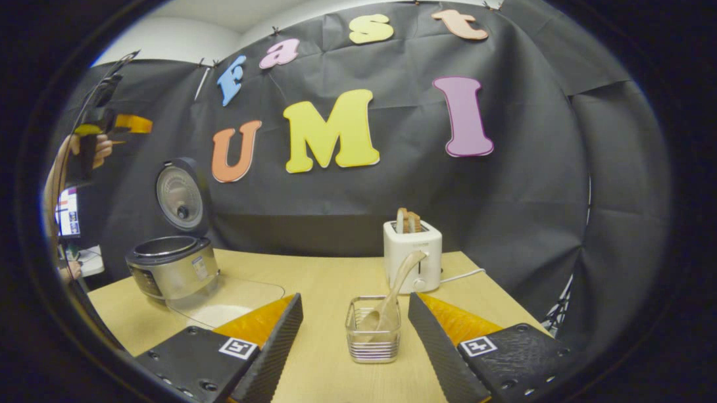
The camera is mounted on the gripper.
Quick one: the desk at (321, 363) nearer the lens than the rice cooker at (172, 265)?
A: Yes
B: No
A
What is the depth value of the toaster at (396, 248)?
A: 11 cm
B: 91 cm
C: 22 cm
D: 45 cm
D
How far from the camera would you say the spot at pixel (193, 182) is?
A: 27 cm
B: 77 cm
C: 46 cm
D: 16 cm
C
